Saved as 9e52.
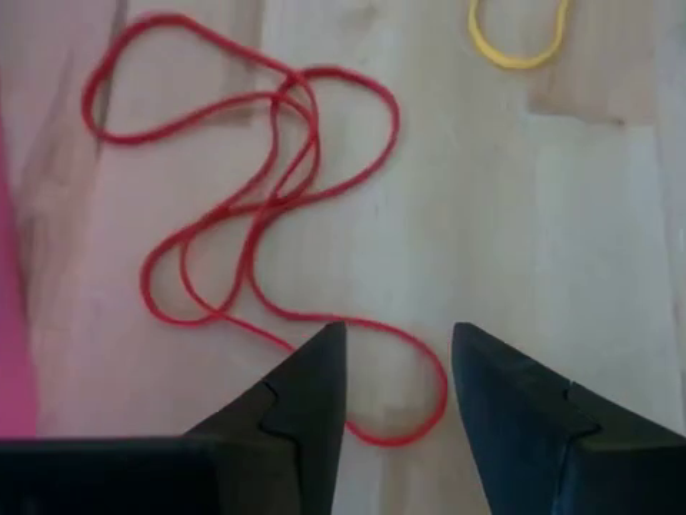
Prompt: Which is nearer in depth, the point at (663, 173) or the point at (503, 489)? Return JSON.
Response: {"value": "point at (503, 489)"}

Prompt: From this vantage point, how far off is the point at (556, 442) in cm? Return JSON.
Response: {"value_cm": 6.0}

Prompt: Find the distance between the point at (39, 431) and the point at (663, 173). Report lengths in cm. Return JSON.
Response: {"value_cm": 19.8}

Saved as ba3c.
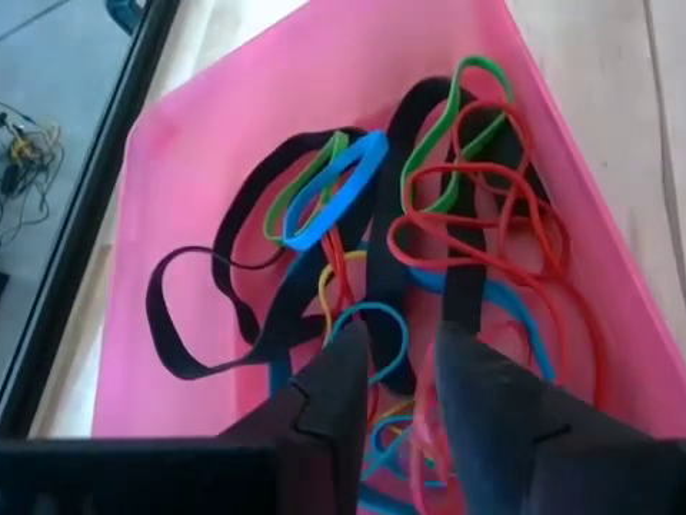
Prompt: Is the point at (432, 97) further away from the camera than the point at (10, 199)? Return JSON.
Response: {"value": false}

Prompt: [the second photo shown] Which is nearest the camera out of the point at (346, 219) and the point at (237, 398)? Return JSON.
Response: {"value": "point at (346, 219)"}

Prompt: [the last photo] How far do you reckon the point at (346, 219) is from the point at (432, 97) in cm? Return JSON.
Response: {"value_cm": 7.5}

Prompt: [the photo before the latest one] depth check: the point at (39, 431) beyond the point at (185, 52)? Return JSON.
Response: {"value": false}

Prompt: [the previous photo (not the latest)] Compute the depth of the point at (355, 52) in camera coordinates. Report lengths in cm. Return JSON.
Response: {"value_cm": 15.1}

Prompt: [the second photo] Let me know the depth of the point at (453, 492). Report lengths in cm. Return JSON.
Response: {"value_cm": 15.3}

